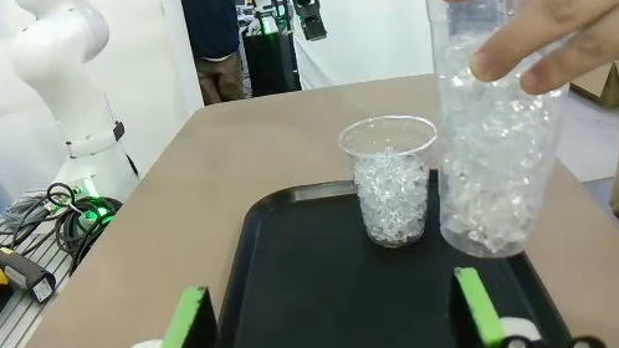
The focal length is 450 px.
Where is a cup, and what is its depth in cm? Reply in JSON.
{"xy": [402, 165], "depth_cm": 37.6}
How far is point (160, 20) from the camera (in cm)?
171.4
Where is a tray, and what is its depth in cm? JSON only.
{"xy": [336, 337], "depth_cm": 32.8}
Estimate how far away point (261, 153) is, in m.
0.676
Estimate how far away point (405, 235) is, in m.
0.409
